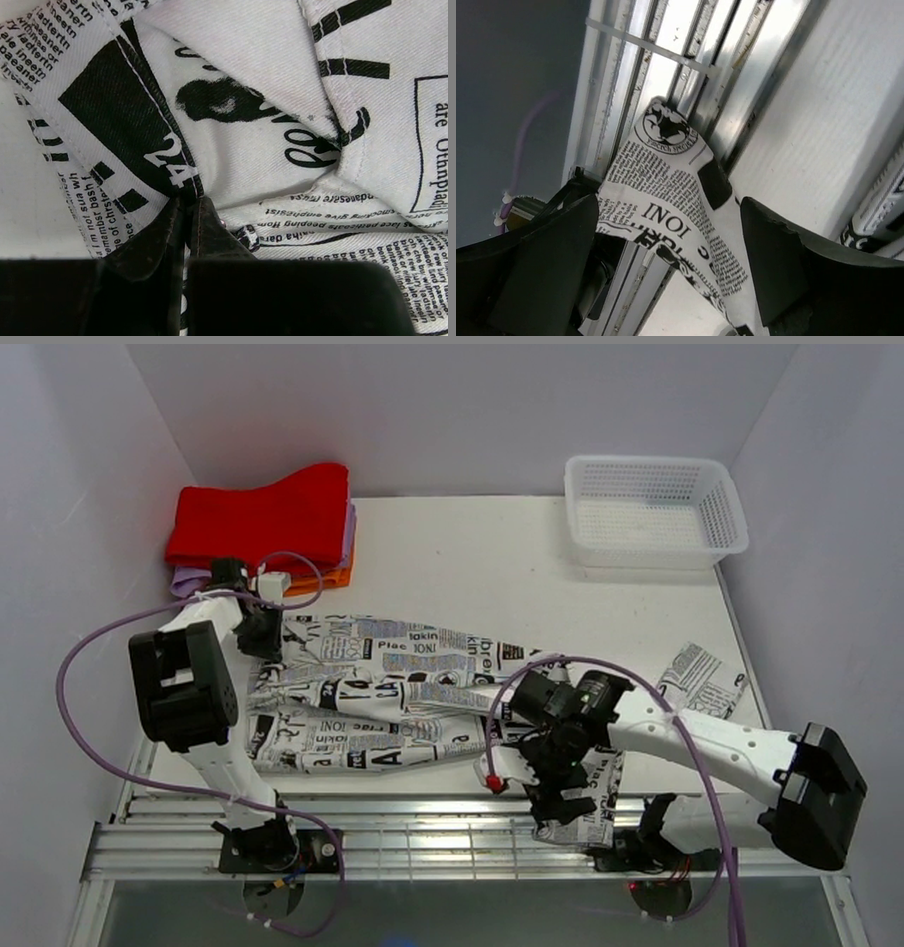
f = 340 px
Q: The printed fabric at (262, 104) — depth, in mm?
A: 132 mm.
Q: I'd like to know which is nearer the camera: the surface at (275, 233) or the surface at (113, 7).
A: The surface at (113, 7).
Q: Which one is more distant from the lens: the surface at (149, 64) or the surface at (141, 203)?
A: The surface at (141, 203).
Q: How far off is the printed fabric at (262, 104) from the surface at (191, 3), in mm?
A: 45 mm.
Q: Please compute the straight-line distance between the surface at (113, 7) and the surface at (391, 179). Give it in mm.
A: 125 mm.
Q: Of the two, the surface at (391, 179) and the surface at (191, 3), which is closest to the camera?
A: The surface at (191, 3).
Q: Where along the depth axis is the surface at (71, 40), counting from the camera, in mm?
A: 115 mm.
